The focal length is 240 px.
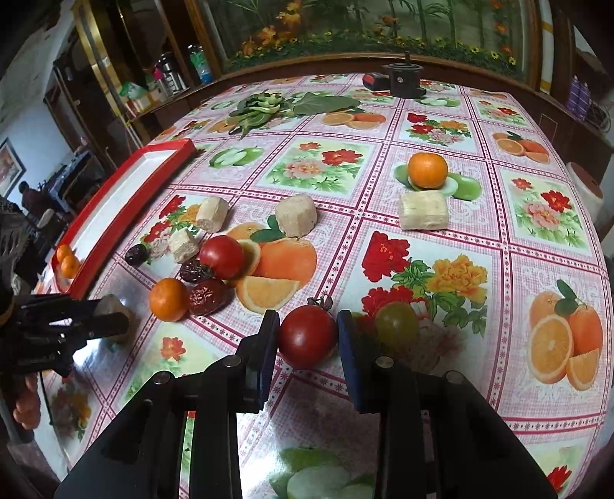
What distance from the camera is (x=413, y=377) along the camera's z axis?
66mm

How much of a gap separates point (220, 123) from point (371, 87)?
0.993 feet

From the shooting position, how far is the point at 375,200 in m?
0.185

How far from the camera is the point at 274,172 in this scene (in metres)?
0.235

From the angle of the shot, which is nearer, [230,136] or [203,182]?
[203,182]

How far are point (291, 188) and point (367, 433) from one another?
20.2 centimetres

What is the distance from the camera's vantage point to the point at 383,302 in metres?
0.136

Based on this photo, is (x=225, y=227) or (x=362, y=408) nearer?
(x=362, y=408)

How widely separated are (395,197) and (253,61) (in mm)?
1404

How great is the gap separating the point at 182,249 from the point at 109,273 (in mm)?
140

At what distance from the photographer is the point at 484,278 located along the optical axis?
124 mm

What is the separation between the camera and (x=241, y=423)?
109 mm

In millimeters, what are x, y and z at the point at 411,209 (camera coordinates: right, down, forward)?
(71, -31, 145)

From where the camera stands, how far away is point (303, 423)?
0.105 meters

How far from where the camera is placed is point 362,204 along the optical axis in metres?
0.186

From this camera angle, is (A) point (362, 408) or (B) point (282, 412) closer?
(A) point (362, 408)

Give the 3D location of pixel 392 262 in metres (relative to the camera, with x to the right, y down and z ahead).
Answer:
(0.058, 0.004, 0.151)
